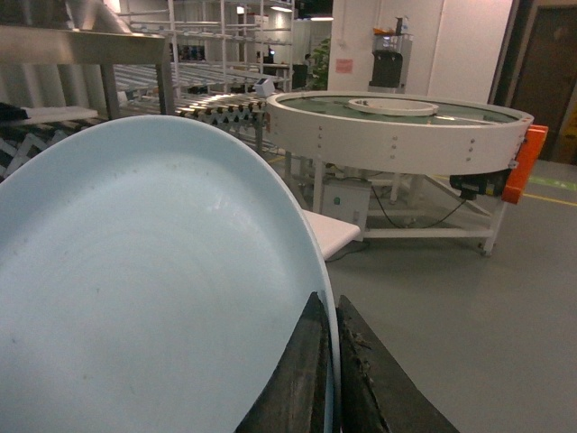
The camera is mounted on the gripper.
Relative to the camera, the point at <504, 126> sits at a depth of 174.8 cm.
The range from the camera to the blue tray near <145, 289> is 13.1 cm.
From where the picture was taken, the point at <275, 255> is about 11.9 cm away.
Ranking the point at <203, 271> and the point at <264, 354> by depth, the farther comes out as the point at <203, 271>.
